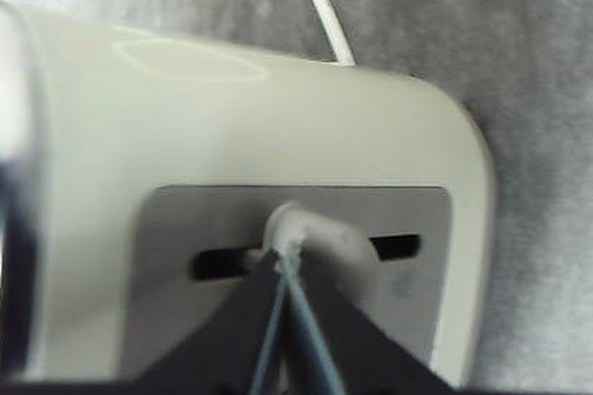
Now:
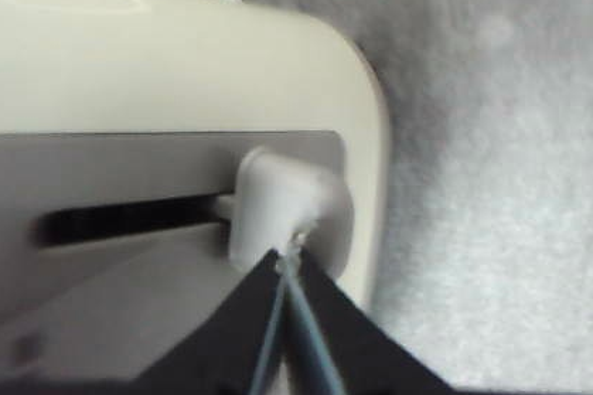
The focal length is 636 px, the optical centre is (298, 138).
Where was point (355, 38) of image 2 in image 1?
[463, 100]
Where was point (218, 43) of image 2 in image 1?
[344, 102]
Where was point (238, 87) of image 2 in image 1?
[361, 141]
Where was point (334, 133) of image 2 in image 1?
[442, 189]
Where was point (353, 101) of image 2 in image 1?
[462, 157]
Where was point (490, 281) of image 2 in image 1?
out of view
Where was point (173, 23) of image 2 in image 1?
[308, 85]
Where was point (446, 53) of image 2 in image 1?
[553, 115]
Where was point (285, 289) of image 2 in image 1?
on the gripper
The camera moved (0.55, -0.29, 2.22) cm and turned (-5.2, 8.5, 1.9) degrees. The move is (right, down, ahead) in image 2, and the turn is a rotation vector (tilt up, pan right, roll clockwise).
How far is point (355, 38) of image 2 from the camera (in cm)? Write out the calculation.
Same point in image 1: (463, 100)
Lens distortion: small
With the camera's turn undone = (463, 100) rotated by (5.2, -8.5, -1.9) degrees = (364, 39)
Parallax in x = 364 - 355 = 9 px, too small to triangulate
Depth by eye ≈ 23.4 cm
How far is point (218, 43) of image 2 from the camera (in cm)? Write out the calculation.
Same point in image 1: (344, 102)
Lens distortion: small
With the camera's turn undone = (344, 102) rotated by (5.2, -8.5, -1.9) degrees = (247, 44)
Parallax in x = 247 - 218 = 29 px
Pixels from centre = 247 - 298 = -51 px
Depth = (focal length · move right - pixels from centre · move ahead) / parallax = (636 · 0.55 - (-51) · 2.22) / 29 = (349.8 - (-113.22)) / 29 = 463.02 / 29 = 16.0 cm
